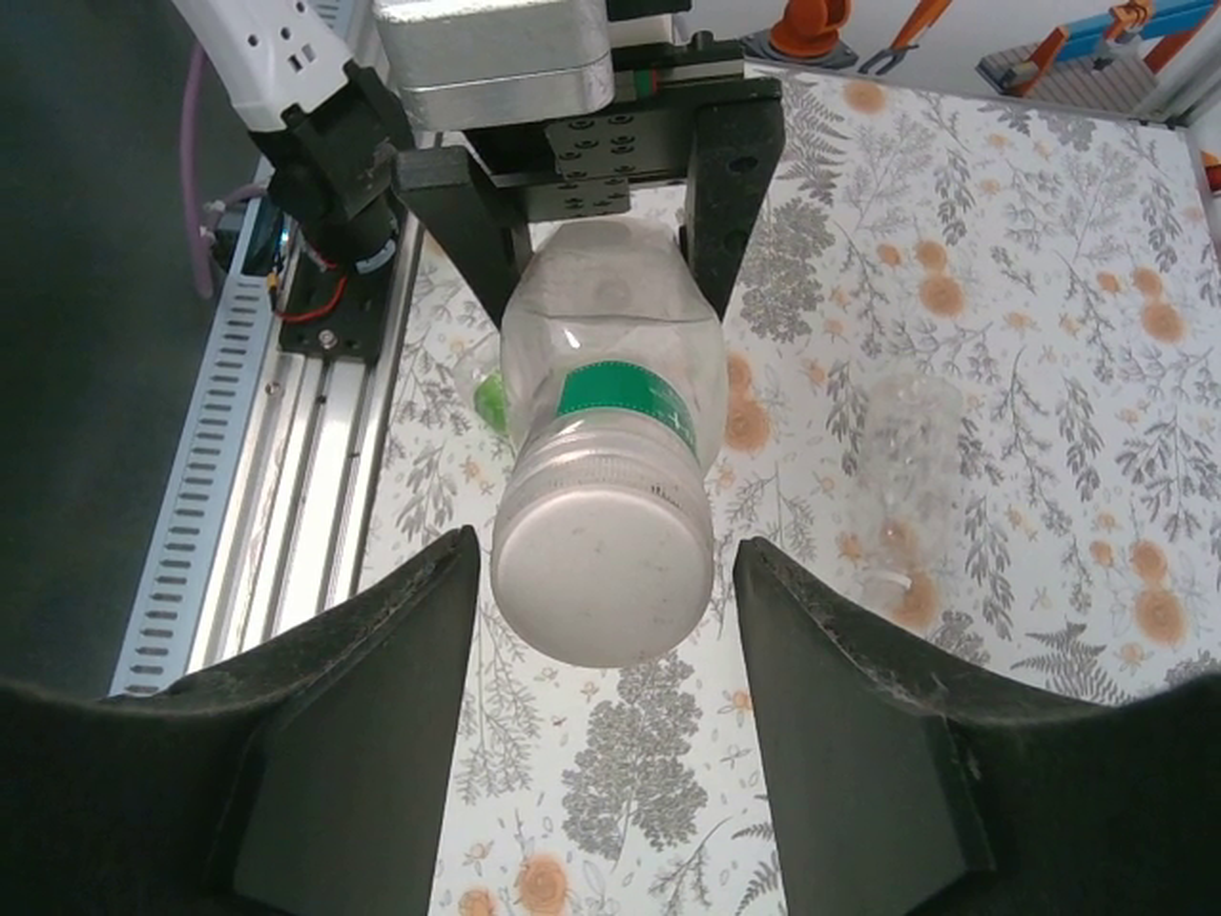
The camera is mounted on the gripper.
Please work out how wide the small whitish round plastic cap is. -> About 1.5 inches
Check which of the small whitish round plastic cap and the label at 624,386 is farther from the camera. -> The label
